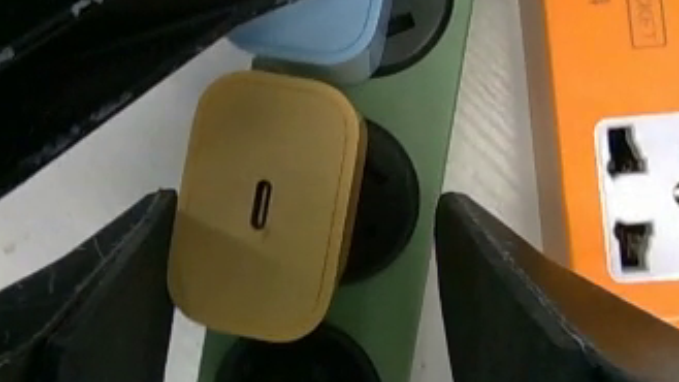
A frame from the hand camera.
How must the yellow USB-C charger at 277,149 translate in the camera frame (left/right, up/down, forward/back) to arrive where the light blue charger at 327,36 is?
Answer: right 0.01m, up 0.02m and back 0.00m
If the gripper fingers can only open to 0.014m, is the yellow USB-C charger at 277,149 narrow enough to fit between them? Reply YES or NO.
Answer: NO
